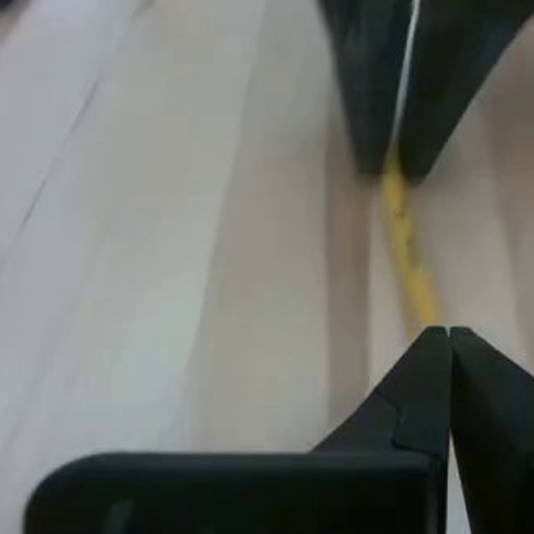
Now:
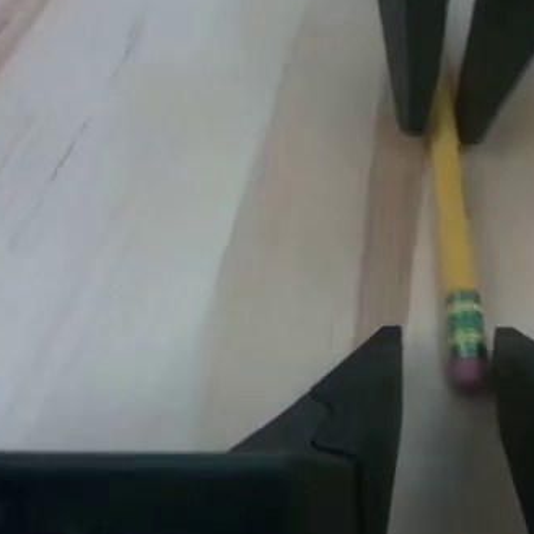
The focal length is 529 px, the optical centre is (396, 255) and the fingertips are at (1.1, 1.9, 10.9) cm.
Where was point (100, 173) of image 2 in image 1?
[76, 208]
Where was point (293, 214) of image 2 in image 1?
[263, 240]
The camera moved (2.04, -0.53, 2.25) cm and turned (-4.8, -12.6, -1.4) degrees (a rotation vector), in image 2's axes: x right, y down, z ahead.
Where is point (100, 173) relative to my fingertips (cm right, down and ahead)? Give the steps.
In image 1: (76, 208)
Lens distortion: small
With the camera's turn undone = (76, 208) rotated by (4.8, 12.6, 1.4) degrees = (217, 164)
Disparity in x = 217 - 100 = 117 px
Pixels from centre = 217 - 396 = -179 px
Depth = (focal length * move right - pixels from centre * move ahead) / disparity = (529 * 2.04 - (-179) * 2.25) / 117 = (1079.16 - (-402.75)) / 117 = 1481.91 / 117 = 12.7 cm
Right of the camera = (x - centre x) * depth / focal length = (100 - 396) * 12.7 / 529 = -7.1 cm
Down from the camera = (y - centre y) * depth / focal length = (173 - 255) * 12.7 / 529 = -2.0 cm
Offset = (right, down, depth) - fingertips = (-7.1, -2.0, 12.7) - (1.1, 1.9, 10.9) = (-8.2, -3.9, 1.8) cm
Between the fingers? no
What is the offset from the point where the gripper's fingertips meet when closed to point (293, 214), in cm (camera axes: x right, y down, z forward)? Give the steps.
In image 1: (263, 240)
Lens distortion: small
With the camera's turn undone = (263, 240) rotated by (4.8, 12.6, 1.4) degrees = (383, 195)
Disparity in x = 383 - 293 = 90 px
Pixels from centre = 383 - 396 = -13 px
Depth = (focal length * move right - pixels from centre * move ahead) / disparity = (529 * 2.04 - (-13) * 2.25) / 90 = (1079.16 - (-29.25)) / 90 = 1108.41 / 90 = 12.3 cm
Right of the camera = (x - centre x) * depth / focal length = (293 - 396) * 12.3 / 529 = -2.4 cm
Down from the camera = (y - centre y) * depth / focal length = (214 - 255) * 12.3 / 529 = -1.0 cm
Offset = (right, down, depth) - fingertips = (-2.4, -1.0, 12.3) - (1.1, 1.9, 10.9) = (-3.5, -2.9, 1.4) cm
Between the fingers? no
